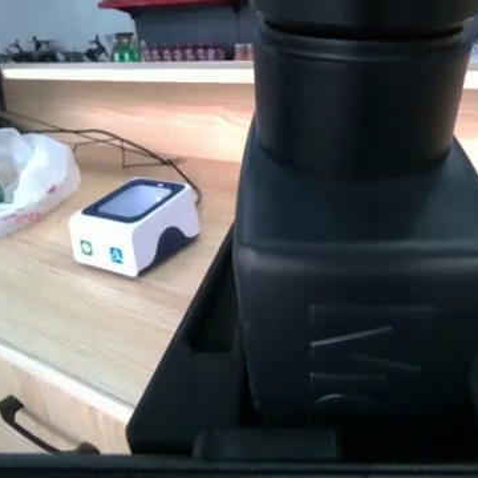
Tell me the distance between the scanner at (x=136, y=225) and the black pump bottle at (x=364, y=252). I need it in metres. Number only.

0.434

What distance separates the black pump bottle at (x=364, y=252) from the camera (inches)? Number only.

2.2

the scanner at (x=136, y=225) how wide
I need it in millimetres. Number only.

150

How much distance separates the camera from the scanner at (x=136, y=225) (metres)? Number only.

0.450

